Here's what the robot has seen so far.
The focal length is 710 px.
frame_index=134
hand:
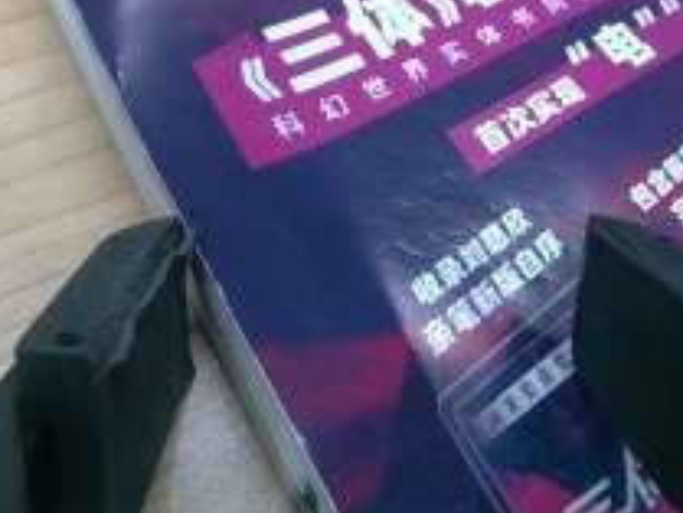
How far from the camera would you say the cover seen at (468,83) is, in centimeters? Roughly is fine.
13 cm
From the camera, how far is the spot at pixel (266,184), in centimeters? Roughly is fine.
11 cm
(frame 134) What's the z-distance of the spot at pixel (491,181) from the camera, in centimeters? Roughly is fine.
12 cm
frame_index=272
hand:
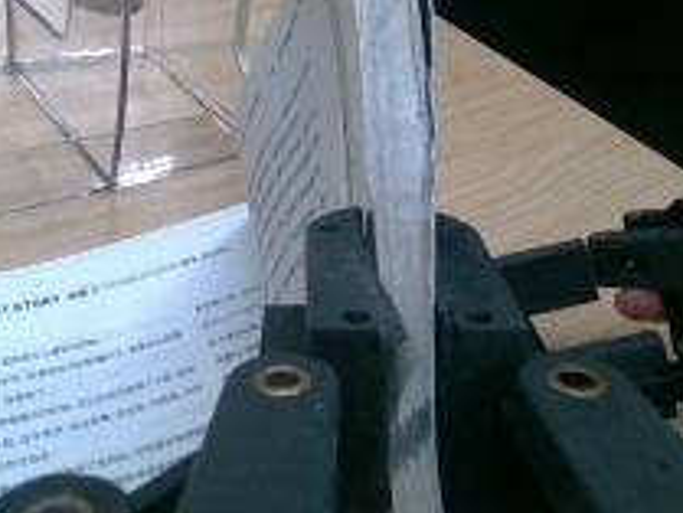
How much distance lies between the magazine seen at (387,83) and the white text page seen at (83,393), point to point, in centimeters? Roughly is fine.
17 cm
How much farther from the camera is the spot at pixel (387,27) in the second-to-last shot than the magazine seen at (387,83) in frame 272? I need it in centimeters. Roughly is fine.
4 cm
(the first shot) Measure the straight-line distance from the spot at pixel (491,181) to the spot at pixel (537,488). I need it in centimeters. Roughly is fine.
5 cm
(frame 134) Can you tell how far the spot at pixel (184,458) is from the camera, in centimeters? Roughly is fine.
10 cm
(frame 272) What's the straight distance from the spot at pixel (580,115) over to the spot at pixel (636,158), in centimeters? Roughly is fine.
5 cm
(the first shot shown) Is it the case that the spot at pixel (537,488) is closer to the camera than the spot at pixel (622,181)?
Yes
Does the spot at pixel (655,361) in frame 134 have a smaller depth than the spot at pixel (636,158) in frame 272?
Yes
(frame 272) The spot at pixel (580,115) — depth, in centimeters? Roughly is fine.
49 cm
